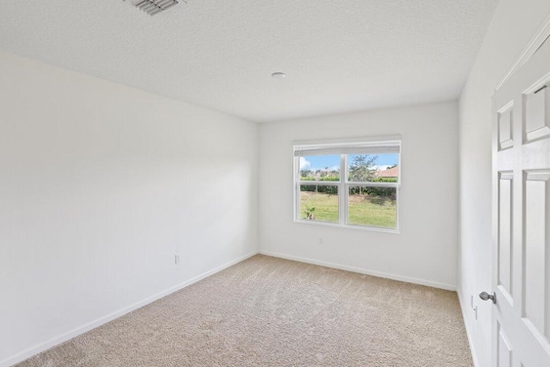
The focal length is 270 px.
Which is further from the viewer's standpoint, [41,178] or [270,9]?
[41,178]

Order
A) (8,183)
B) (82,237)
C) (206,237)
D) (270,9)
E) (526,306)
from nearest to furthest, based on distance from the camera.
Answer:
(526,306) < (270,9) < (8,183) < (82,237) < (206,237)

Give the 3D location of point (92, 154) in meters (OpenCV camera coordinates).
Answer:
(-1.79, -0.28, 2.69)

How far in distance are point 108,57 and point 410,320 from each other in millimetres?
3720

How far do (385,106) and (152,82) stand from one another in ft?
9.78

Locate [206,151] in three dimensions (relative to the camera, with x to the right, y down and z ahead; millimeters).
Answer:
(-998, -465, 4006)

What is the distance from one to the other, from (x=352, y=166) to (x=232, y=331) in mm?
2889

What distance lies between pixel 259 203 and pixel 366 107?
249cm

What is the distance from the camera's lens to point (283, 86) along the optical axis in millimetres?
2933

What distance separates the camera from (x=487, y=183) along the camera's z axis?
1.78 meters

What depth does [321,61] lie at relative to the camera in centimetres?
231

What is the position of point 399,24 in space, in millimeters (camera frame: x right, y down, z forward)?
(797, -1020, 1749)

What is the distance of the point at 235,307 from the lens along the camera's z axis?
10.1 feet

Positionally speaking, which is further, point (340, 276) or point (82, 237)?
point (340, 276)

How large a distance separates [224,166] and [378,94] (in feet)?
8.00

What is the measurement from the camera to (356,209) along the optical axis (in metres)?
4.31

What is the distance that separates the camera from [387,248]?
3.97 metres

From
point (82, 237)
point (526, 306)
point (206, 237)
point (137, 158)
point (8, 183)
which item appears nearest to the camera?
point (526, 306)

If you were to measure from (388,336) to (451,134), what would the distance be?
2567 mm

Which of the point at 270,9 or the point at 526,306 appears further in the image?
the point at 270,9

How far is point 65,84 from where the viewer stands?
2486 mm

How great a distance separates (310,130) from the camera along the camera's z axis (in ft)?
14.9

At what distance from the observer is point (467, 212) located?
265cm
